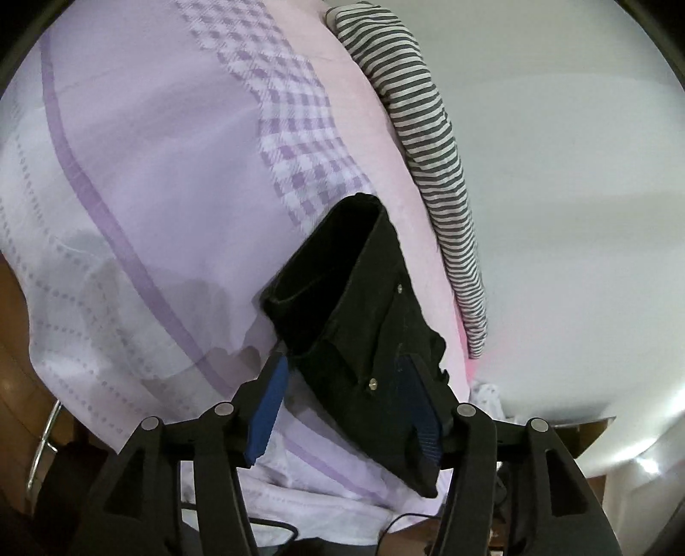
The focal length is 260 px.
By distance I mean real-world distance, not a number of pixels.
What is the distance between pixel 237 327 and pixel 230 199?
0.075 meters

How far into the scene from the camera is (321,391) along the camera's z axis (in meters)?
0.160

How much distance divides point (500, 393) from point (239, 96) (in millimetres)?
1417

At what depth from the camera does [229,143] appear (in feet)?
0.442

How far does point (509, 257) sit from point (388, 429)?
0.625m

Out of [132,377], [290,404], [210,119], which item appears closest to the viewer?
[132,377]

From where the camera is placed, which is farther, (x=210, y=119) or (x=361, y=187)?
(x=361, y=187)

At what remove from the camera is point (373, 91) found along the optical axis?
322mm

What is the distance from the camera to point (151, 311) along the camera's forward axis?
3.79 inches

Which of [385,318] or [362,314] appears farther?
[385,318]

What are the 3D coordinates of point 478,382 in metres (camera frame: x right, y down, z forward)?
(0.630, 0.427, 1.034)

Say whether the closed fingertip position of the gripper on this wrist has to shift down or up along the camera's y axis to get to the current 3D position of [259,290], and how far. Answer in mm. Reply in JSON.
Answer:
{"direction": "up", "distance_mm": 34}

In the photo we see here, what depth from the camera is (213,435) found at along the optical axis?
0.061 m

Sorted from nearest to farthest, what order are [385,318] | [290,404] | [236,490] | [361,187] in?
1. [236,490]
2. [290,404]
3. [385,318]
4. [361,187]

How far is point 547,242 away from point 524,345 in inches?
17.81

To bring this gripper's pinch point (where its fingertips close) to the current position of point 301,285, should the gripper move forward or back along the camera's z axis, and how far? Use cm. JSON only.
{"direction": "forward", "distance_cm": 4.6}

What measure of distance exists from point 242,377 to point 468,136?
2.039 ft

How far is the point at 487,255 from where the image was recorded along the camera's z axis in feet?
2.139

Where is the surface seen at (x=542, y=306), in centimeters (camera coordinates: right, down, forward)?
(64.5, 5.3, 66.4)

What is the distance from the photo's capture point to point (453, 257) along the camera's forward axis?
52.1 centimetres

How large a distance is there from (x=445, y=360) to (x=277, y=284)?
0.472 metres

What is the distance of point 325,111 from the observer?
226mm

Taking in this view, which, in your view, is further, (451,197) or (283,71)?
(451,197)

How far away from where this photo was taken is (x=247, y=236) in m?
0.150

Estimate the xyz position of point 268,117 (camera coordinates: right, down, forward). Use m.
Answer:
(-0.055, -0.128, 0.160)

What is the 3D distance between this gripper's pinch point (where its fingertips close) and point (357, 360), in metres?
0.057

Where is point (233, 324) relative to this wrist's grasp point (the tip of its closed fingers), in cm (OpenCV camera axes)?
(-6.1, -1.5, 0.8)
